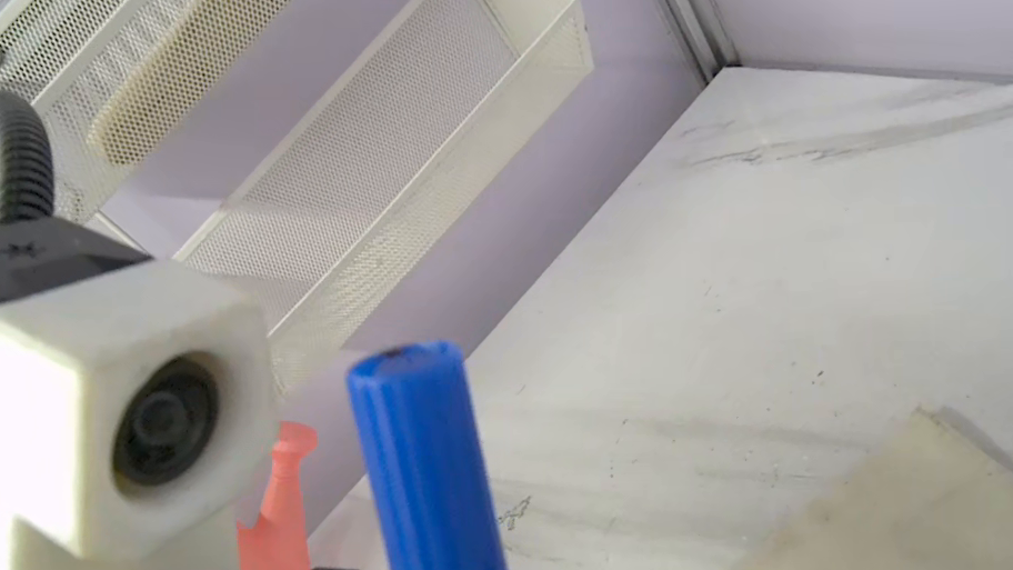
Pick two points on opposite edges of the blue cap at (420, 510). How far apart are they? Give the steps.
Real size ≈ 1.2 cm
Opposite edges: (380, 519), (492, 496)
Apparent size = sqrt((492 - 380)^2 + (519 - 496)^2) = 114 px
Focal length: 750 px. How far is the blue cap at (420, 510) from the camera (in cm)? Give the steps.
Distance from the camera = focal length * real size / apparent size = 750 * 1.2 / 114 = 7.9 cm
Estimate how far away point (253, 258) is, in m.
0.577
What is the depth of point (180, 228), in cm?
56.8
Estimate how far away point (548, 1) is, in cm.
50.0
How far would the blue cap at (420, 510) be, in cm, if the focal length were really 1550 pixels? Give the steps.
Distance from the camera = focal length * real size / apparent size = 1550 * 1.2 / 114 = 16.3 cm
